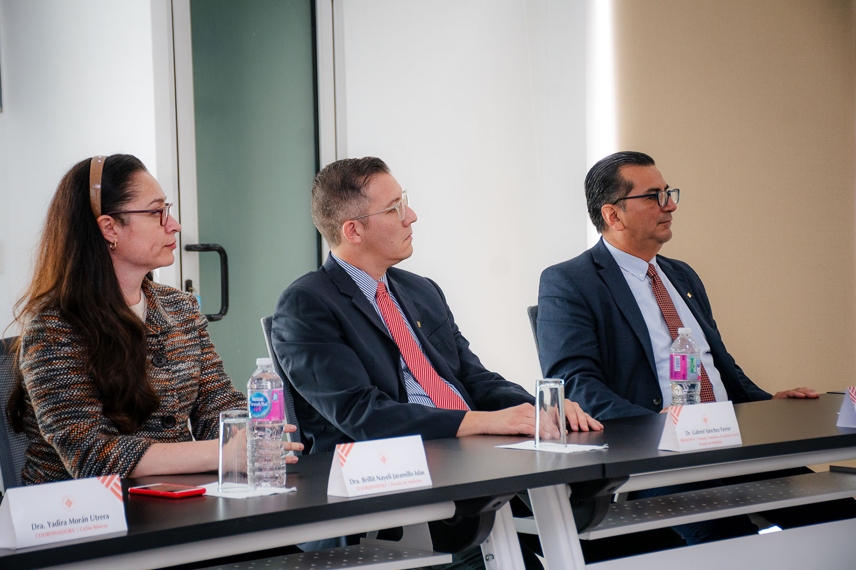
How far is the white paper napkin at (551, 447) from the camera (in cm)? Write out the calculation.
Edges: (508, 444), (606, 448)
Physical span ≈ 20.6 cm
Span in the image = √((606 − 508)² + (448 − 444)²) = 98 px
Focal length ≈ 2620 px
Distance from the camera = focal length × physical span / span in the image = 2620 × 20.6 / 98 = 550.7 cm
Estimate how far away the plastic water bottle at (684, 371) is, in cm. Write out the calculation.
Edges: (685, 327), (684, 405)
Physical span ≈ 19.2 cm
Span in the image = √((685 − 684)² + (405 − 327)²) = 78 px
Distance from the camera = focal length × physical span / span in the image = 2620 × 19.2 / 78 = 644.9 cm
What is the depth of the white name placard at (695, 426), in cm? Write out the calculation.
Edges: (658, 447), (741, 439)
Physical span ≈ 17.6 cm
Span in the image = √((741 − 658)² + (447 − 439)²) = 83 px
Distance from the camera = focal length × physical span / span in the image = 2620 × 17.6 / 83 = 555.6 cm
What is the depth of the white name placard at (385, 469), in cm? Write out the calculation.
Edges: (328, 474), (427, 463)
Physical span ≈ 19.4 cm
Span in the image = √((427 − 328)² + (474 − 463)²) = 100 px
Distance from the camera = focal length × physical span / span in the image = 2620 × 19.4 / 100 = 508.3 cm
